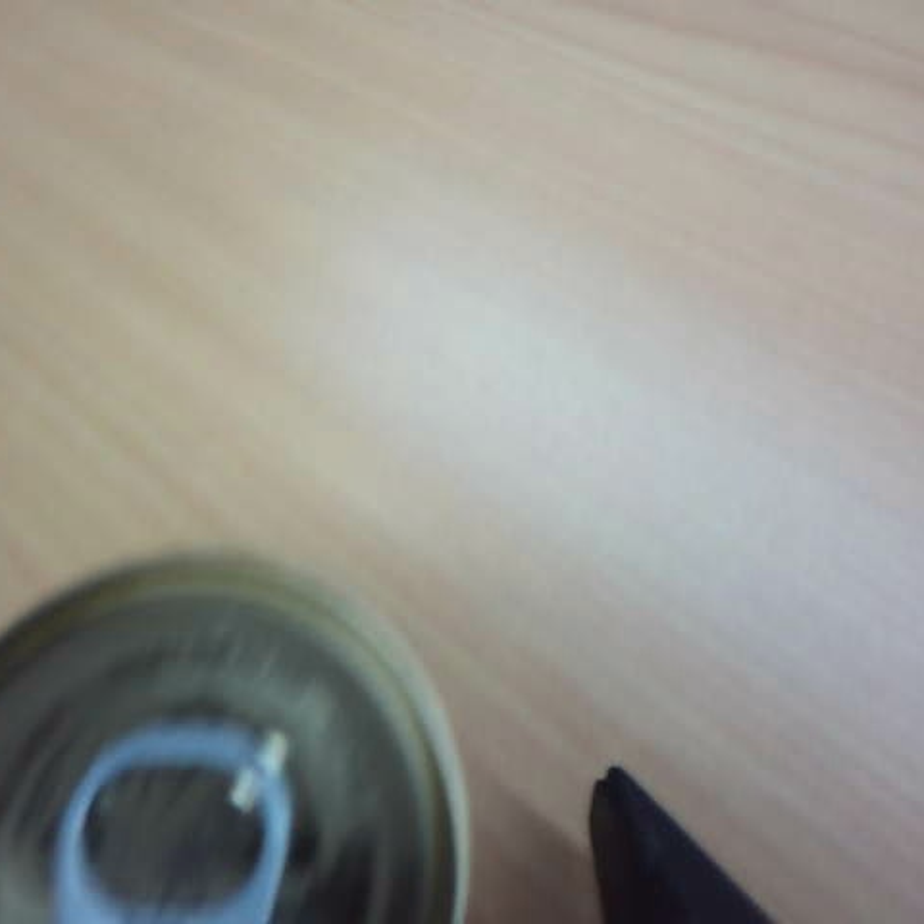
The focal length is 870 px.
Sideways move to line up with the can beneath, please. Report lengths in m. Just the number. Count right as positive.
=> -0.007
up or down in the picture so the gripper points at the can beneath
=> up
